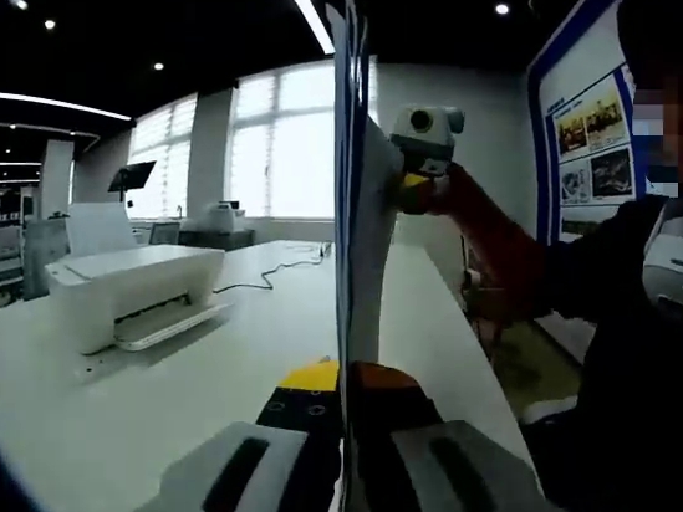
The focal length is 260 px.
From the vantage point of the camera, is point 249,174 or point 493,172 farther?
point 249,174

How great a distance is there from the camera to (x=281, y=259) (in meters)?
1.296

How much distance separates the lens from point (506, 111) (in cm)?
190.2

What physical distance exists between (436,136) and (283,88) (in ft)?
9.474

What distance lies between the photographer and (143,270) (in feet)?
1.181

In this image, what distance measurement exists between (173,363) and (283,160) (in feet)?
8.357

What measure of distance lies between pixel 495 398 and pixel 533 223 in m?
2.429

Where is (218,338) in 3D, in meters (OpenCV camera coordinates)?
(-0.236, 0.162, 0.448)

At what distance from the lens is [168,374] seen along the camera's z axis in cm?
30.3

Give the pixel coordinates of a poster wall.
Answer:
(587,129)

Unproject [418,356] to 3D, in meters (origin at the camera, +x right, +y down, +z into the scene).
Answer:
(0.130, 0.172, 0.411)

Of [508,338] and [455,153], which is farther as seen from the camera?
[455,153]

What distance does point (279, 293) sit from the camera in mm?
746

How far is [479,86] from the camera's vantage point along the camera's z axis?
193.4 centimetres

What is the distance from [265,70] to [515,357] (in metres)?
3.699

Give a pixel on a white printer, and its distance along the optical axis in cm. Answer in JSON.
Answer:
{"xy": [132, 291], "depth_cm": 37.1}

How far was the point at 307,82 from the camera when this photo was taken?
7.789 feet

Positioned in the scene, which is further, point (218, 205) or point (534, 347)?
point (218, 205)

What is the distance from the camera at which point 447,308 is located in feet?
2.042

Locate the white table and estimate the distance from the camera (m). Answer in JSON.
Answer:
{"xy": [236, 353], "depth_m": 0.403}
